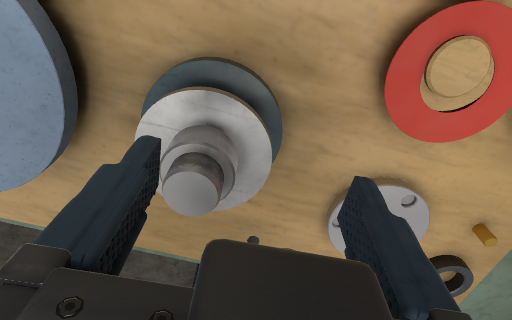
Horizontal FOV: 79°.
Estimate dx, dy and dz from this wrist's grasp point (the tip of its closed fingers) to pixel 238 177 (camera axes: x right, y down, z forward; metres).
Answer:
(-0.013, 0.003, 0.078)

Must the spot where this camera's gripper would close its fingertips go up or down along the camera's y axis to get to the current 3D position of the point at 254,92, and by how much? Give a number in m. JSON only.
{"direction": "up", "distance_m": 0.063}

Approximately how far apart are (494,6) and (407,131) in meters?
0.097

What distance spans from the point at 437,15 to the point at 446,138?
9.7 cm

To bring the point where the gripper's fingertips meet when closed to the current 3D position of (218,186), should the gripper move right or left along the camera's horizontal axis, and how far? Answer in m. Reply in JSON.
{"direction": "left", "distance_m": 0.022}

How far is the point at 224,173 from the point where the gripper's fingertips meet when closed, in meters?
0.050

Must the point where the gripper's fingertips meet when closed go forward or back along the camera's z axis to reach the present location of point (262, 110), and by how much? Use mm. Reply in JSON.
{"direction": "forward", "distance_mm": 93}

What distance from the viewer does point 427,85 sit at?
0.759 ft

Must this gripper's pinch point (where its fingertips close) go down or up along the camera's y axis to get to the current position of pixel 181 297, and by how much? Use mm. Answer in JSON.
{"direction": "down", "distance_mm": 19}

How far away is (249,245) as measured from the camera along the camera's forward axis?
5.5cm

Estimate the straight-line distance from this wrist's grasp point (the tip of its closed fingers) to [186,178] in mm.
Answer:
46

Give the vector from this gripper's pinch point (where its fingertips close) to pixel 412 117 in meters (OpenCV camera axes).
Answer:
(0.124, -0.044, 0.088)

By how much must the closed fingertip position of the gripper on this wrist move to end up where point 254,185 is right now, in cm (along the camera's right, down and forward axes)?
(-0.1, 0.9, 8.2)

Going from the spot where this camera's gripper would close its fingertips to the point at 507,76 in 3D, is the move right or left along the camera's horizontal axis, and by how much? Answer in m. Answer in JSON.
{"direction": "right", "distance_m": 0.185}

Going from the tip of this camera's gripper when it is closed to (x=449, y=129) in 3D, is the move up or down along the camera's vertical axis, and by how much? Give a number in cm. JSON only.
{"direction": "up", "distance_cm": 3.5}

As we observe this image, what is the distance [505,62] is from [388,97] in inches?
3.23

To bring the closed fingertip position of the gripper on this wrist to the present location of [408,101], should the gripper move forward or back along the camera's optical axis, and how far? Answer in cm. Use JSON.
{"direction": "forward", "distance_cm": 8.2}

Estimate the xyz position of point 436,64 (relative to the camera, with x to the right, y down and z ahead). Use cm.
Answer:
(12.7, -6.7, 22.1)

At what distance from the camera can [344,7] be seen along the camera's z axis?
0.752 ft

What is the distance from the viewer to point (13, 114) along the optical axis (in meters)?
0.228
